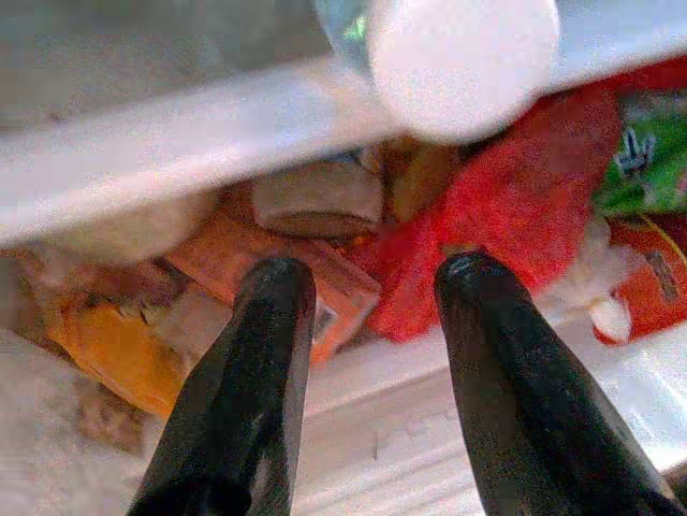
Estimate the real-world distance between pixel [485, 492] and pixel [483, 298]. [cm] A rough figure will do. 3cm
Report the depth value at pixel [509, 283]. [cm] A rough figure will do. 8cm
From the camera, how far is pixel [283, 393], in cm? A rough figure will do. 6cm
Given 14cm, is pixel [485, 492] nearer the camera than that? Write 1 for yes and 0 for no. 1
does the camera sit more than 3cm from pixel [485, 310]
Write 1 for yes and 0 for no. 1
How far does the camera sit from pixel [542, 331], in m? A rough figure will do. 0.07m
